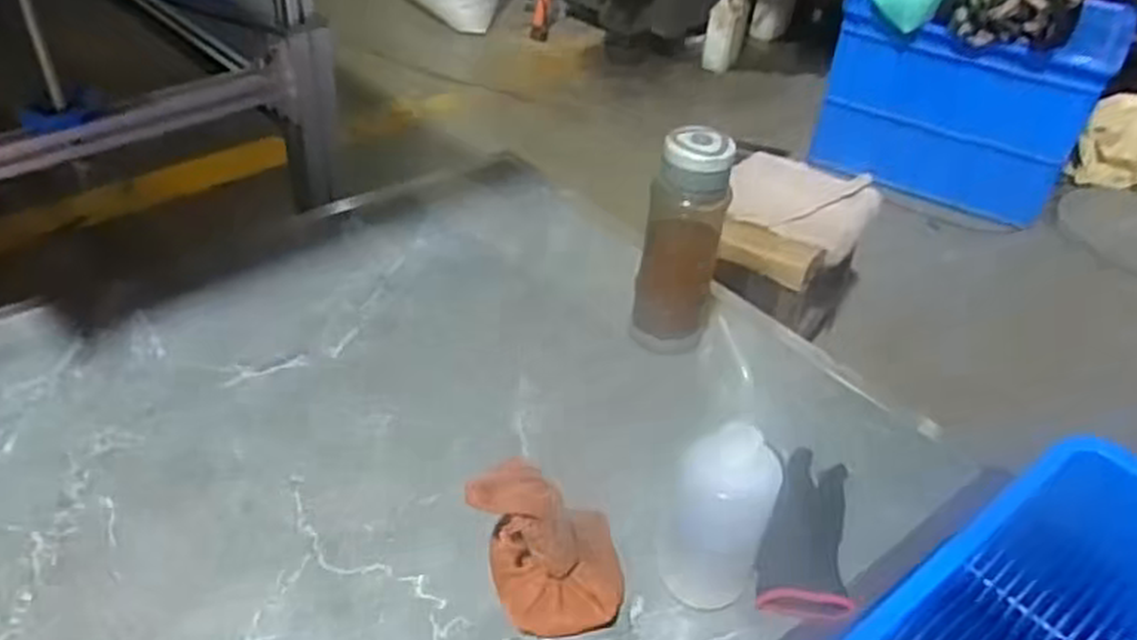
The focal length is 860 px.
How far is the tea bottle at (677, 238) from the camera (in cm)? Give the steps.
Edge pixels: (701, 125), (663, 352)
Actual size ≈ 23.3 cm
Apparent size = √((701 − 663)² + (352 − 125)²) = 230 px
Distance = focal length × actual size ÷ apparent size = 860 × 23.3 ÷ 230 = 87.1 cm
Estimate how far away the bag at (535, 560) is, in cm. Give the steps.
Edge pixels: (518, 458), (575, 636)
Actual size ≈ 14.1 cm
Apparent size = √((575 − 518)² + (636 − 458)²) = 187 px
Distance = focal length × actual size ÷ apparent size = 860 × 14.1 ÷ 187 = 64.8 cm
